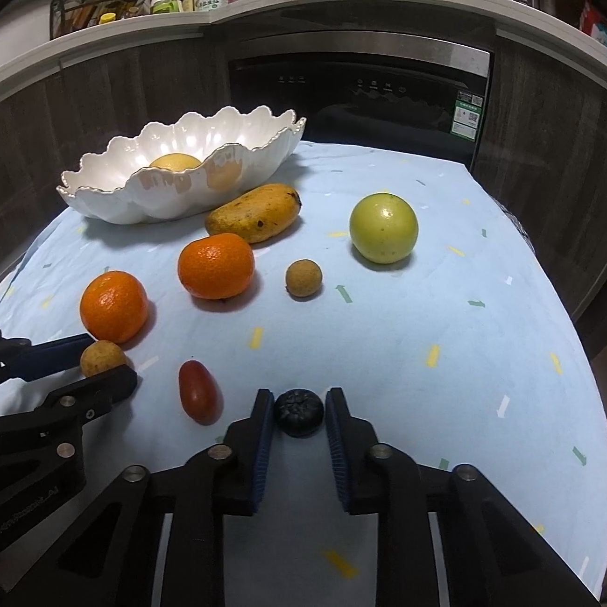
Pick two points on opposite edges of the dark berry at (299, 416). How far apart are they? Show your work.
Physical size ≈ 2.1 cm
Edge pixels: (299, 388), (299, 437)
Size in pixels = 437 − 388 = 49 px
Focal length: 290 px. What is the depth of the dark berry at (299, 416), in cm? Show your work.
Distance from the camera = focal length × physical size ÷ size in pixels = 290 × 2.1 ÷ 49 = 12.4 cm
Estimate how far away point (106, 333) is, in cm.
13.6
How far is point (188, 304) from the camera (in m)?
0.17
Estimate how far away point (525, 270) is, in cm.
18.4
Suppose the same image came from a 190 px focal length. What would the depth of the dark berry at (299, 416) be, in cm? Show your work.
Distance from the camera = focal length × physical size ÷ size in pixels = 190 × 2.1 ÷ 49 = 8.1 cm
